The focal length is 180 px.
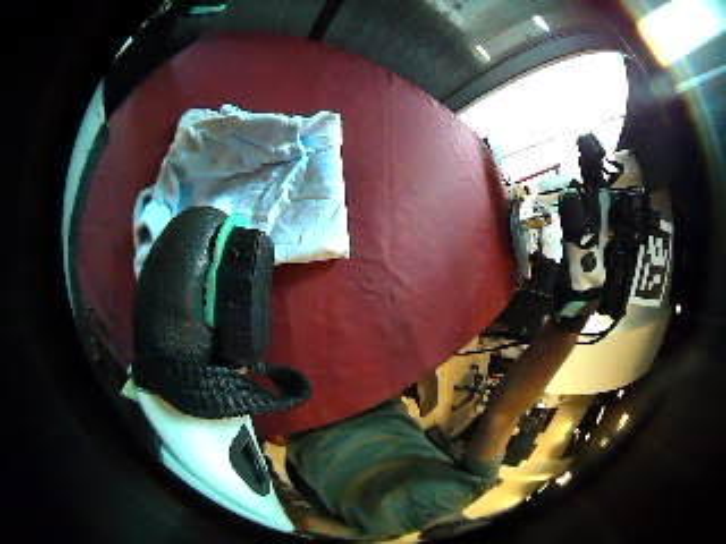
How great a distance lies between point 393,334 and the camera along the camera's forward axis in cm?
26.0

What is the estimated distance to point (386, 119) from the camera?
293 millimetres

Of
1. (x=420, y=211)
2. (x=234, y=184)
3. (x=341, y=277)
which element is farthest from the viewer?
(x=420, y=211)

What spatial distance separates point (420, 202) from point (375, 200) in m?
0.098

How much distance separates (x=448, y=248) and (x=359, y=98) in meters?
0.342

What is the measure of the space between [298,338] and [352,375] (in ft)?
0.346

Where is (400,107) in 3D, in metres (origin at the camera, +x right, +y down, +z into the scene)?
(0.048, -0.277, 0.319)

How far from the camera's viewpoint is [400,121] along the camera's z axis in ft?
1.025

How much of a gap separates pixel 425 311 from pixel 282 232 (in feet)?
0.885

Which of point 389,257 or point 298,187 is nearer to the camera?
point 298,187

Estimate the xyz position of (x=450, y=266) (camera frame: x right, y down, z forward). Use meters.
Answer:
(0.152, 0.064, 0.351)

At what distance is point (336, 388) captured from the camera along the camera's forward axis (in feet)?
0.644

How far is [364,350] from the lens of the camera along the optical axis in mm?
229

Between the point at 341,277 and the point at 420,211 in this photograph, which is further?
the point at 420,211

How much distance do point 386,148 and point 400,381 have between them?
0.423 meters

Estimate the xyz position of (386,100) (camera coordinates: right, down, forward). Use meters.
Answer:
(0.018, -0.279, 0.300)

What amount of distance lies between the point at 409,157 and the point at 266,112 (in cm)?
25.4

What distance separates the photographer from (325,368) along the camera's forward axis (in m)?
0.194

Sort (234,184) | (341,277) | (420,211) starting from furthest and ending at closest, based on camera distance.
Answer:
(420,211) → (341,277) → (234,184)

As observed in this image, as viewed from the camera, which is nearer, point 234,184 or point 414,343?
point 234,184

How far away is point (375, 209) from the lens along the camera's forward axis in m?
0.262

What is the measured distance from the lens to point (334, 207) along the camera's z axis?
0.676 ft

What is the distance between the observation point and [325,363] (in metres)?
0.196
